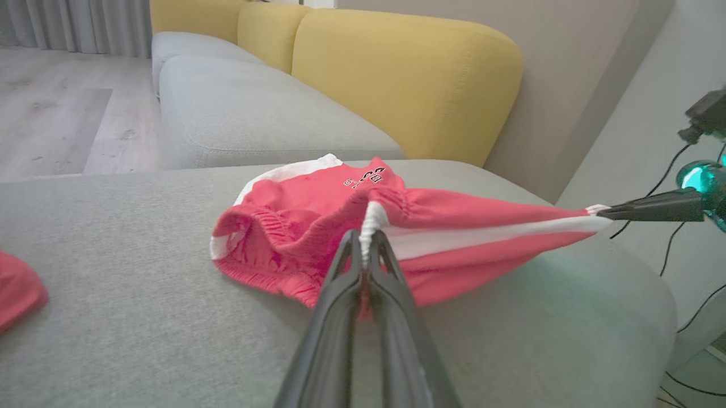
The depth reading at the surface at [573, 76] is 0.750 metres.
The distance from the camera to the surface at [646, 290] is 0.364 metres.
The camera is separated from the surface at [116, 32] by 2.414 metres.
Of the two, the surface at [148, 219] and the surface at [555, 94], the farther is the surface at [555, 94].
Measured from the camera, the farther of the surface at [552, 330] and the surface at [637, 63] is the surface at [637, 63].
